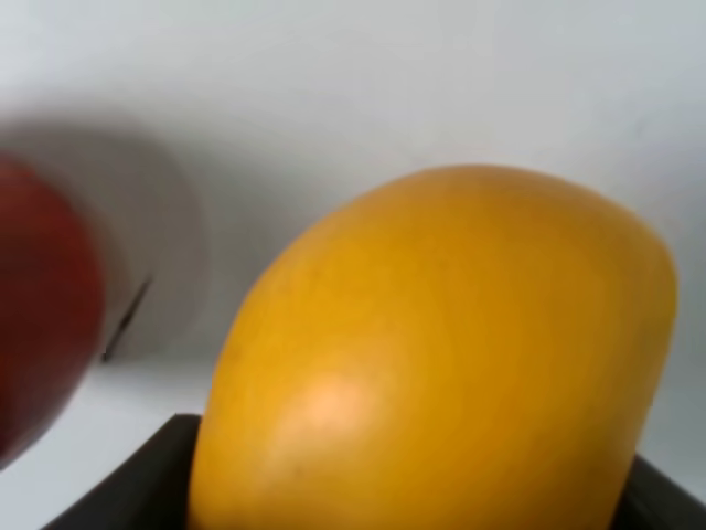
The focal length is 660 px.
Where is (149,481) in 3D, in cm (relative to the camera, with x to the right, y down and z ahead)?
(-2.5, 2.6, 8.4)

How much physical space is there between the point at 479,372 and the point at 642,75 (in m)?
0.10

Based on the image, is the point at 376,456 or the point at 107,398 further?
the point at 107,398

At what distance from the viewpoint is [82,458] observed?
0.21m

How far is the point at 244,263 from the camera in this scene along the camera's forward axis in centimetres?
17.3

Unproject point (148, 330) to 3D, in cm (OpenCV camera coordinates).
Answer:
(-5.6, 1.7, 18.4)

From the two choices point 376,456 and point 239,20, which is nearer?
point 376,456

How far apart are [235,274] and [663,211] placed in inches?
4.19

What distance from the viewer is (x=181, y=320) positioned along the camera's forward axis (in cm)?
18.2

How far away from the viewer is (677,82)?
0.477ft

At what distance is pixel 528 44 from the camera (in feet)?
0.47

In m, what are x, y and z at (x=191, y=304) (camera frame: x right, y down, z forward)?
(-0.043, 0.009, 0.180)

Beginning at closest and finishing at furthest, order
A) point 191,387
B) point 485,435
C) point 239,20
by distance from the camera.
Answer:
point 485,435
point 239,20
point 191,387

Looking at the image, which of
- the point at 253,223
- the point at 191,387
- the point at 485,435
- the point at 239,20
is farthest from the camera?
the point at 191,387

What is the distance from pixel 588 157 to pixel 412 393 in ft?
0.34

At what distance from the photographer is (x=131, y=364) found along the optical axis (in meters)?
0.19

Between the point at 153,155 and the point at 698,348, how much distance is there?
14.6 cm

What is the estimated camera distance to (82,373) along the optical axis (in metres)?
0.16

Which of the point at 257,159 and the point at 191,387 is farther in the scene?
the point at 191,387

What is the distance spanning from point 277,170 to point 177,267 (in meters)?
0.04

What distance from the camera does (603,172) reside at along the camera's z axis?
15.6cm

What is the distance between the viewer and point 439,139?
0.508 ft
